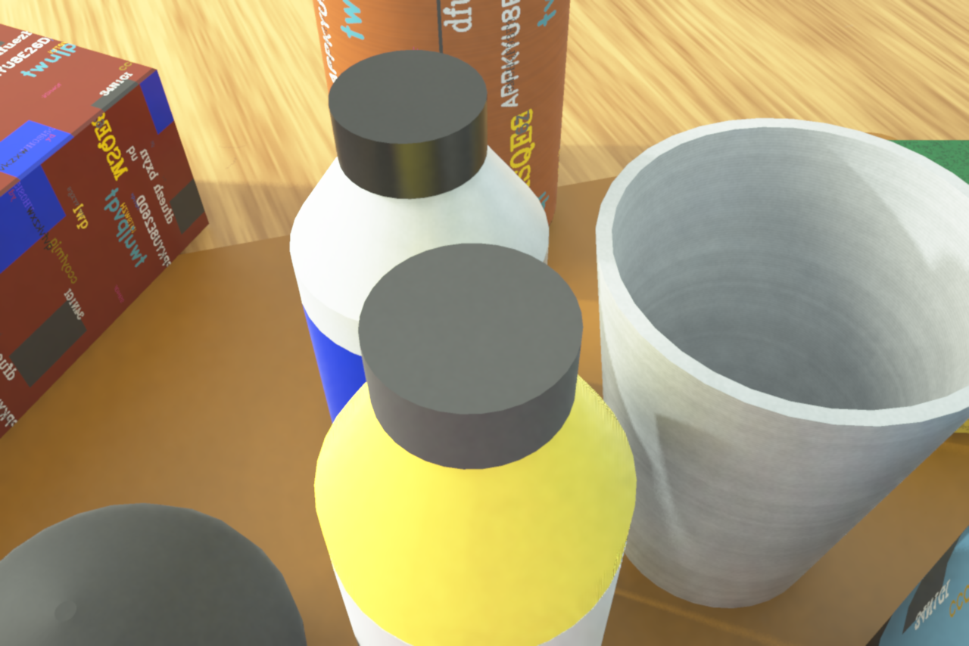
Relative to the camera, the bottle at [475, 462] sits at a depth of 11.6 cm.
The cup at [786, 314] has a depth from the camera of 21.7 cm.
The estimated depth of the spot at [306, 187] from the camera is 32.5 cm.
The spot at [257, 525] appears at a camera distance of 23.5 cm.
